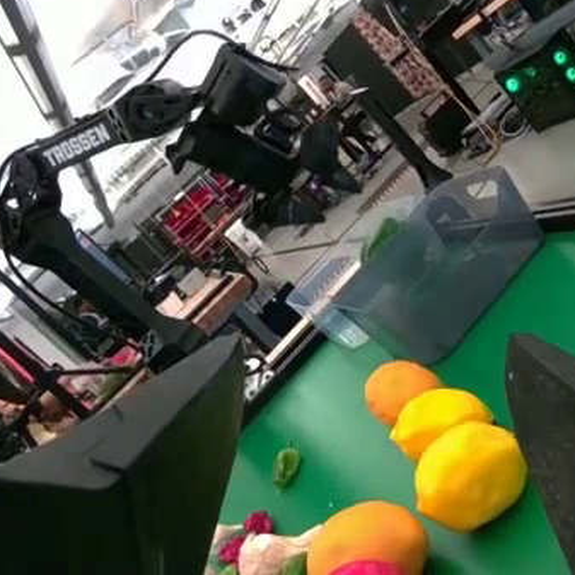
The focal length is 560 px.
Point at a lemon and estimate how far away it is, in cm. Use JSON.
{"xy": [439, 410], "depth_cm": 37.7}
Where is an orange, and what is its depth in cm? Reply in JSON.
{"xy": [401, 379], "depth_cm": 44.5}
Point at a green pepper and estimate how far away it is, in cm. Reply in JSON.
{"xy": [287, 461], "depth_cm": 56.2}
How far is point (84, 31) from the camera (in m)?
4.051
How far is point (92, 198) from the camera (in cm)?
437.7
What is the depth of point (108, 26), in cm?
423.9
